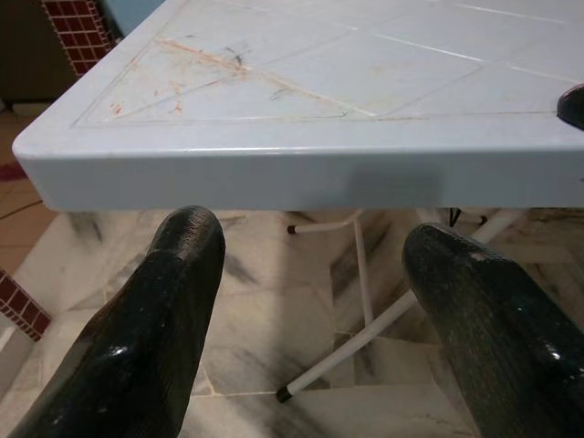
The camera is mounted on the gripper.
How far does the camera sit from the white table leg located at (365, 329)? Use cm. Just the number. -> 76.3
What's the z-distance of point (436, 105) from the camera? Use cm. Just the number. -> 21.3
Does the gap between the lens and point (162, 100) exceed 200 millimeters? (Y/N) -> Y
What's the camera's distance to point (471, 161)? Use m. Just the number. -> 0.185
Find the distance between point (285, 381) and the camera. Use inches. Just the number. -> 32.2
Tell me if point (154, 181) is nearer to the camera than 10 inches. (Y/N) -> Y
